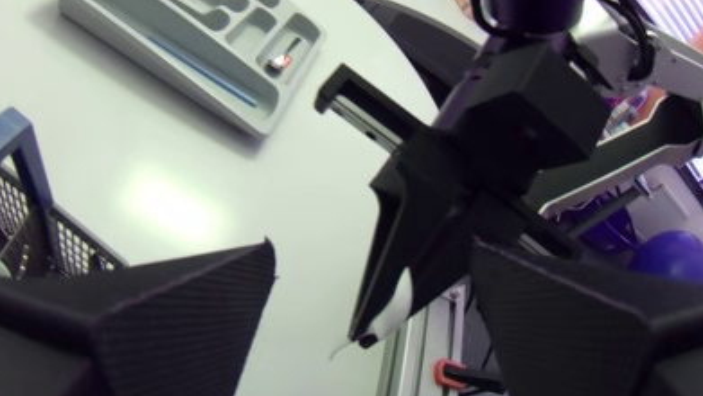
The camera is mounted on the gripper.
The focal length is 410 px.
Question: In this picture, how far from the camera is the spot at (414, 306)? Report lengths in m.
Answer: 0.180

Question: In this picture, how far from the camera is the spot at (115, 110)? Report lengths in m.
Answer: 0.390

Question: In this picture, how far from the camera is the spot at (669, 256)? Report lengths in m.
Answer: 2.065

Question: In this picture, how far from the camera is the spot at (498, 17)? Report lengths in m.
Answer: 0.177

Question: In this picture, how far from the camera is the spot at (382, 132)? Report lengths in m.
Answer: 0.192

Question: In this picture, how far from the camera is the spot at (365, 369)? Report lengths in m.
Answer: 0.405

